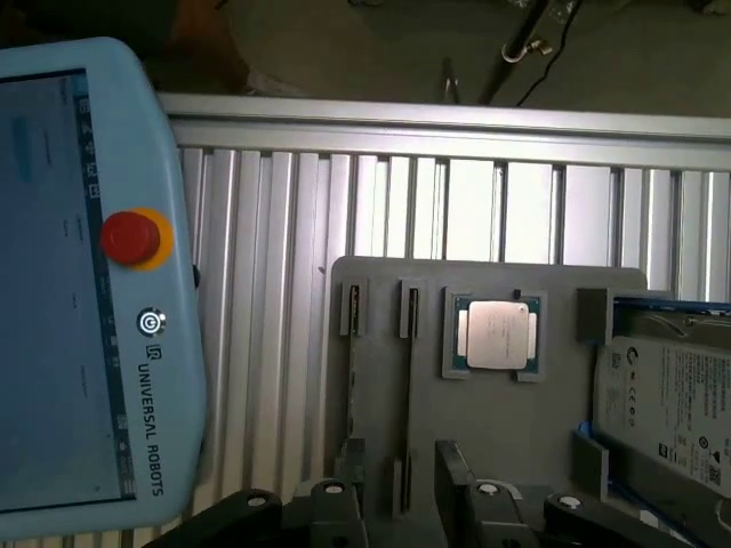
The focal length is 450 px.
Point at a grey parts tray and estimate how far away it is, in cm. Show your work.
Location: (394, 396)
Opposite edges: (327, 399), (589, 410)
Apparent size = sqrt((589 - 327)^2 + (410 - 399)^2) = 262 px
True size: about 17.2 cm
Distance from the camera = focal length * true size / apparent size = 450 * 17.2 / 262 = 29.5 cm
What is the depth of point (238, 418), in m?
0.301
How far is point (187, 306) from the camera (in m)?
0.268
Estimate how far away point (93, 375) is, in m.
0.270
